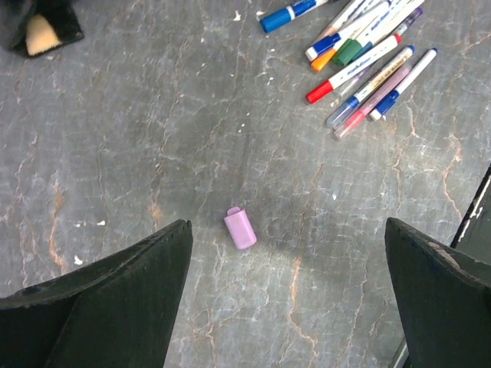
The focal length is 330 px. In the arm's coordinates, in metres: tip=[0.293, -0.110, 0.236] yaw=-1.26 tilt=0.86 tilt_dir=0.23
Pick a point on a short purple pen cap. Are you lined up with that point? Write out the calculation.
Short purple pen cap: at (237, 222)
Going straight down, the gripper lands at: (270, 195)
Gap right in the picture: about -0.036 m
Gap up in the picture: about -0.027 m
Picture right, in the arm's axes = (cos(yaw), sin(yaw)) = (cos(-1.26), sin(-1.26)) = (0.306, -0.952)
Picture up, in the arm's axes = (-sin(yaw), cos(yaw)) = (0.952, 0.306)
Move = gap right * picture right + gap up * picture up = -0.036 * (0.306, -0.952) + (-0.027) * (0.952, 0.306) = (-0.037, 0.026) m
Target = tip + move = (0.293, -0.110) + (-0.037, 0.026) = (0.256, -0.084) m
Length of the move = sqrt((-0.037)^2 + 0.026^2) = 0.045 m
Lined up (within 0.02 m)? 0.045 >= 0.02, so no
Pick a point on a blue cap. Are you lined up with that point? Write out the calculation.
Blue cap: at (278, 18)
Going straight down, the gripper lands at: (270, 195)
Gap right in the picture: about 0.008 m
Gap up in the picture: about 0.191 m
Picture right, in the arm's axes = (cos(yaw), sin(yaw)) = (cos(-1.26), sin(-1.26)) = (0.306, -0.952)
Picture up, in the arm's axes = (-sin(yaw), cos(yaw)) = (0.952, 0.306)
Move = gap right * picture right + gap up * picture up = 0.008 * (0.306, -0.952) + 0.191 * (0.952, 0.306) = (0.184, 0.051) m
Target = tip + move = (0.293, -0.110) + (0.184, 0.051) = (0.477, -0.059) m
Length of the move = sqrt(0.184^2 + 0.051^2) = 0.191 m
Lined up (within 0.02 m)? 0.191 >= 0.02, so no
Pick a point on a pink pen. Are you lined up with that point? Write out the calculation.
Pink pen: at (400, 74)
Going straight down, the gripper lands at: (270, 195)
Gap right in the picture: about 0.148 m
Gap up in the picture: about 0.138 m
Picture right, in the arm's axes = (cos(yaw), sin(yaw)) = (cos(-1.26), sin(-1.26)) = (0.306, -0.952)
Picture up, in the arm's axes = (-sin(yaw), cos(yaw)) = (0.952, 0.306)
Move = gap right * picture right + gap up * picture up = 0.148 * (0.306, -0.952) + 0.138 * (0.952, 0.306) = (0.177, -0.099) m
Target = tip + move = (0.293, -0.110) + (0.177, -0.099) = (0.470, -0.209) m
Length of the move = sqrt(0.177^2 + (-0.099)^2) = 0.203 m
Lined up (within 0.02 m)? 0.203 >= 0.02, so no
